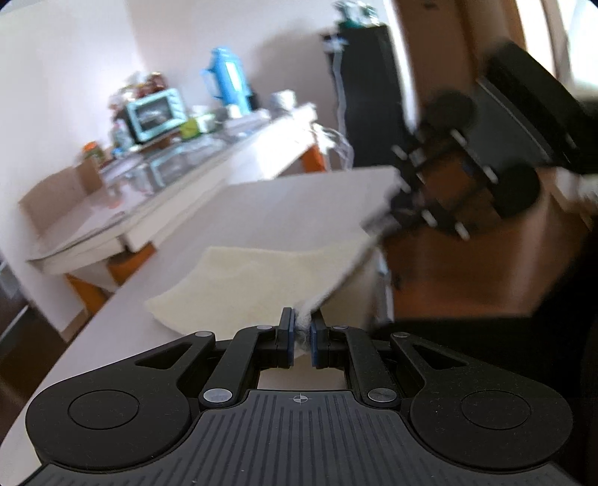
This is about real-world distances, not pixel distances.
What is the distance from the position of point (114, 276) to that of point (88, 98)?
1784 mm

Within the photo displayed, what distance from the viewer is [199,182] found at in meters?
0.547

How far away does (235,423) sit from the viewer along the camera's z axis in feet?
0.161

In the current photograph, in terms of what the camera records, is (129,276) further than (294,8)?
No

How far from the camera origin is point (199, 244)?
436mm

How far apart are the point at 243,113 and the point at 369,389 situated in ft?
3.435

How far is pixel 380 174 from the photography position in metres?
0.461

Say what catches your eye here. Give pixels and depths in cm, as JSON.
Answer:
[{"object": "teal oven", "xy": [155, 112], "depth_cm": 158.9}, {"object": "cream towel", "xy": [262, 284], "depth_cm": 28.5}, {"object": "blue flask", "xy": [226, 84], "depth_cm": 97.1}, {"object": "pale table", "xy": [292, 202], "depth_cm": 46.1}, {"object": "black cabinet", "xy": [368, 97], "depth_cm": 103.7}]

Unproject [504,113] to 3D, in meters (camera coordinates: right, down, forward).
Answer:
(0.166, -0.108, 0.161)

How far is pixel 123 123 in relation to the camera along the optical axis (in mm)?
1438

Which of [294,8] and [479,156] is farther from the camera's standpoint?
[294,8]

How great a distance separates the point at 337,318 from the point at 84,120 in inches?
81.22

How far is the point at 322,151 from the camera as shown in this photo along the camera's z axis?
1.169 meters

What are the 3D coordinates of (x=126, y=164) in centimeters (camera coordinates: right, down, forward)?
(-120.1, -57.3, 161.8)

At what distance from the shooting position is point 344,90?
105.1 centimetres

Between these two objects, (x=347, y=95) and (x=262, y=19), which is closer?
(x=347, y=95)

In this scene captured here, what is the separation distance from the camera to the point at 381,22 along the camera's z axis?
37.25 inches

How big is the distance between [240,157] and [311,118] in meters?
0.509
